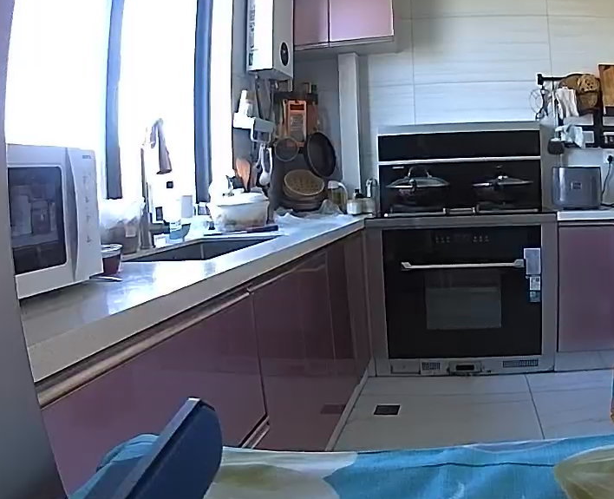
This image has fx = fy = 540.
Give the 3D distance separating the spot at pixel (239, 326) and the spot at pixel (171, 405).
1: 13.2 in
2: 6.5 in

1

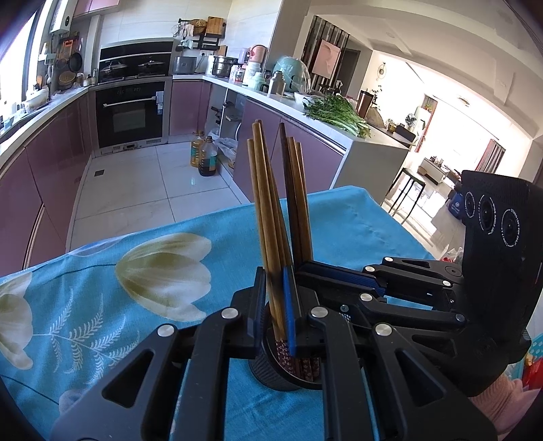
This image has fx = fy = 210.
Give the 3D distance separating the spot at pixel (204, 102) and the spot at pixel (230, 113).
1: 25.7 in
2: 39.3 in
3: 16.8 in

1

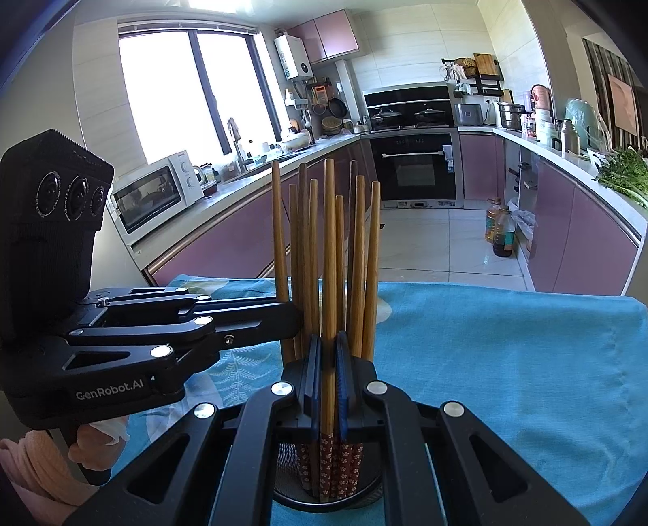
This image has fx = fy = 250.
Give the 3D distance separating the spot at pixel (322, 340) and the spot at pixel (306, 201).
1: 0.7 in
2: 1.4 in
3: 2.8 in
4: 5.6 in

3

